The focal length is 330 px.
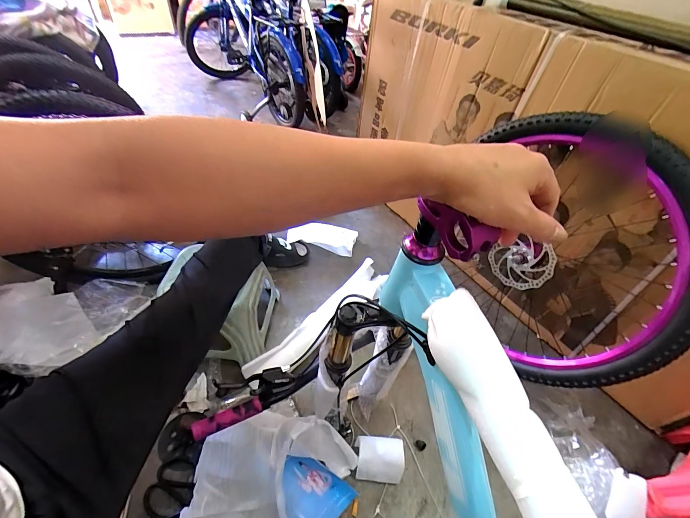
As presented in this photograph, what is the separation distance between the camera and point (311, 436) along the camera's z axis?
682 millimetres

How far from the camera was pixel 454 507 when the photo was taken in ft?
1.33

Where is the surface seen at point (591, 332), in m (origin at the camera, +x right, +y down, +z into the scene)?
(0.664, 0.199, 0.880)

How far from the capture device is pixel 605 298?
0.81 metres

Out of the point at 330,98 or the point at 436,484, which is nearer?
the point at 436,484

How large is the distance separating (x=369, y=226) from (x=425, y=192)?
1058mm

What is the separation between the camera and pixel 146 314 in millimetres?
600

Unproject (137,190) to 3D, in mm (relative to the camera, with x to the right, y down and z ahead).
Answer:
(-138, -46, 217)

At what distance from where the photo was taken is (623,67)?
64.1cm

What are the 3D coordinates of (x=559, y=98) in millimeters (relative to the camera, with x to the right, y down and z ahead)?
(494, -370, 753)

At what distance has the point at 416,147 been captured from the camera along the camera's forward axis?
0.853 ft

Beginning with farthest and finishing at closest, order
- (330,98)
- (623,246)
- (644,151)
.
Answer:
(330,98) > (623,246) > (644,151)

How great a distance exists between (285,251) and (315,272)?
0.408ft

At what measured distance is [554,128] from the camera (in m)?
0.74

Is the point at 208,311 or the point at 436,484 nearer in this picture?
the point at 208,311

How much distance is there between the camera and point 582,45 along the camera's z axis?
698 mm

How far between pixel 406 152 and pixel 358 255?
1.01 meters

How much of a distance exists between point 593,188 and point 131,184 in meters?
0.87

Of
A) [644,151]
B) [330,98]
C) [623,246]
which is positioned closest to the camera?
[644,151]

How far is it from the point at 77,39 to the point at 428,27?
1.40 m

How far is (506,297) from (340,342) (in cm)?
69.1

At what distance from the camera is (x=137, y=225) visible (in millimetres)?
231

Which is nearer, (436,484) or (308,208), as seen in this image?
(308,208)
